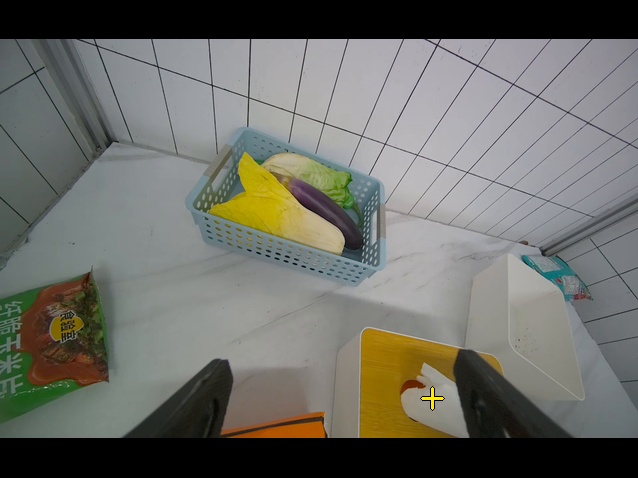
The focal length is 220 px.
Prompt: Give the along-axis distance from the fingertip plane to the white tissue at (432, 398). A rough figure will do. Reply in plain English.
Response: Close to 9 centimeters.

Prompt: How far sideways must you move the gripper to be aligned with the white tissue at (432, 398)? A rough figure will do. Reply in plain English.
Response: It's 12 centimeters right.

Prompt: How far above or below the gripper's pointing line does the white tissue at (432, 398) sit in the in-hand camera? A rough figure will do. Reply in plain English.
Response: Moving 18 centimeters down aligns it.

